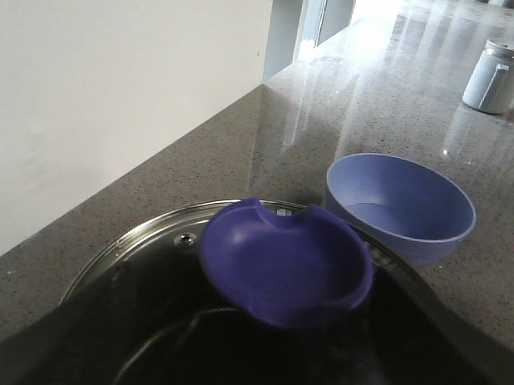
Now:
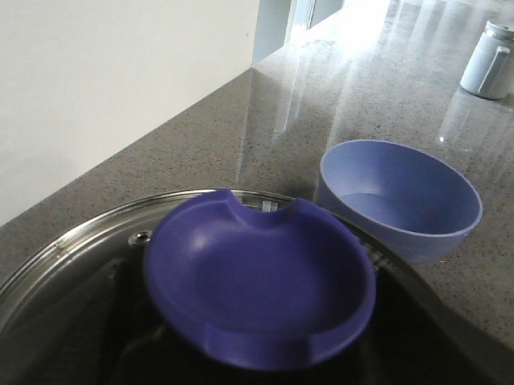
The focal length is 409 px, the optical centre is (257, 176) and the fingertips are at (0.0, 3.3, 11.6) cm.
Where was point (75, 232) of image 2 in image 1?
[129, 235]
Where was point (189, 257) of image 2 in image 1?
[230, 249]
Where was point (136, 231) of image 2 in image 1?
[179, 233]
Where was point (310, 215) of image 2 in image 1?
[321, 218]
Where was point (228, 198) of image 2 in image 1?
[256, 205]
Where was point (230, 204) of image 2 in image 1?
[259, 209]
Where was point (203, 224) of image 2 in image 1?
[238, 225]
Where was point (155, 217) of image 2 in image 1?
[193, 222]
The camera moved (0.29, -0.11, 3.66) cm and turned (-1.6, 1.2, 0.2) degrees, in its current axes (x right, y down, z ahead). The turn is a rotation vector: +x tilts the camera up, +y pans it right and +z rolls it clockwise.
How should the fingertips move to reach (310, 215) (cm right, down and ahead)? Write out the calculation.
In image 1: (321, 218)
Lens distortion: small
With the camera's turn undone = (321, 218) rotated by (1.6, -1.2, -0.2) degrees = (312, 206)
Parallax in y = 206 - 215 = -9 px, too small to triangulate
Estimated depth ≈ 12.2 cm
Right of the camera = (x - centre x) · depth / focal length = (310 - 257) · 12.2 / 409 = 1.6 cm
Down from the camera = (y - centre y) · depth / focal length = (215 - 176) · 12.2 / 409 = 1.2 cm
Offset = (right, down, depth) - fingertips = (1.6, 1.2, 12.2) - (0.0, 3.3, 11.6) = (1.6, -2.1, 0.6) cm
Would the fingertips close on that exact spot? no
